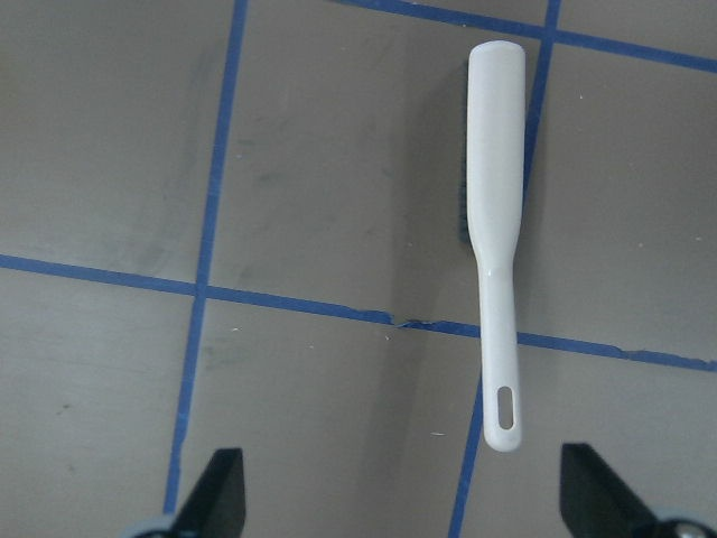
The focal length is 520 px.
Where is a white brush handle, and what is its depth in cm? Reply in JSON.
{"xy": [496, 66], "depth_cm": 34.9}
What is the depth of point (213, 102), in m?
0.397
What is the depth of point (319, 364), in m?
0.422
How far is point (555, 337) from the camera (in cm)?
42.5
